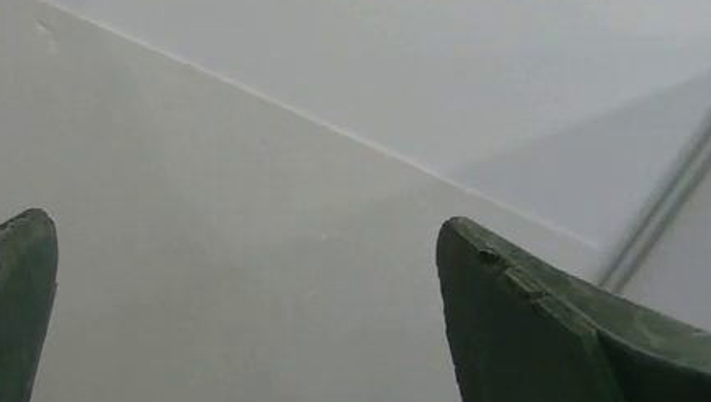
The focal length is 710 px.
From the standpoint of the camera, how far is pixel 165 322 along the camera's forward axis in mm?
819

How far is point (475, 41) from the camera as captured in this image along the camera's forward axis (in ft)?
2.657

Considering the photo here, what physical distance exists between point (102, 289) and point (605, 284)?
699 mm

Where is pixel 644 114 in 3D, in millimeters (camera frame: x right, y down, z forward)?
(370, -115, 971)

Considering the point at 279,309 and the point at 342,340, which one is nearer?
the point at 279,309

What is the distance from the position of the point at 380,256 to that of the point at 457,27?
0.297 m

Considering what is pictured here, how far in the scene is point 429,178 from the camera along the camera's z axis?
0.877 metres

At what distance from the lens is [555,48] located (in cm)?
86.0

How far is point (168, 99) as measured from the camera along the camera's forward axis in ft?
2.274

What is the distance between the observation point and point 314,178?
81.0cm

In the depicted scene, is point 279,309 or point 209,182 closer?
point 209,182

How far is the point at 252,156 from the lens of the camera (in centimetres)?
76.4

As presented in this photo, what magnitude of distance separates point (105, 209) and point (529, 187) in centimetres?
53.4

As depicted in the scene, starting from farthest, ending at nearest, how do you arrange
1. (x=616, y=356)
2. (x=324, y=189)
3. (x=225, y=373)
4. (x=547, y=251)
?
(x=547, y=251) > (x=225, y=373) > (x=324, y=189) > (x=616, y=356)

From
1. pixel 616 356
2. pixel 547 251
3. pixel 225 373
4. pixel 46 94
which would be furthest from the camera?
pixel 547 251

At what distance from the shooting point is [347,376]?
3.220 ft

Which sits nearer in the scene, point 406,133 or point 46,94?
point 46,94

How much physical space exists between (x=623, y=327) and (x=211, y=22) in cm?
63.7

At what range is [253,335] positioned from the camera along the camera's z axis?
88.3cm

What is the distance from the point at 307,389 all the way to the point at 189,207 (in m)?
0.336

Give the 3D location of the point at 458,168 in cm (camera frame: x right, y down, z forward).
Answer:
(12.2, -4.2, 88.7)

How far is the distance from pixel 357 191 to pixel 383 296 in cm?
16.7

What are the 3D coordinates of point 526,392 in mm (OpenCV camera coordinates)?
(24, 27, 107)
